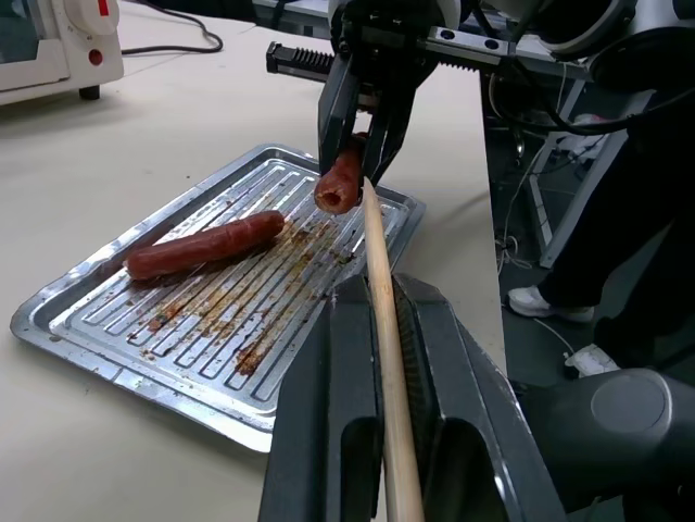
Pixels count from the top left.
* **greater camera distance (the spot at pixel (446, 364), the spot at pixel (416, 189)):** spot at pixel (416, 189)
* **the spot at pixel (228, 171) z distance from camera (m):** 0.297
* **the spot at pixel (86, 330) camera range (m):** 0.181
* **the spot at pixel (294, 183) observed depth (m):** 0.310
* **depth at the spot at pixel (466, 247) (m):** 0.275
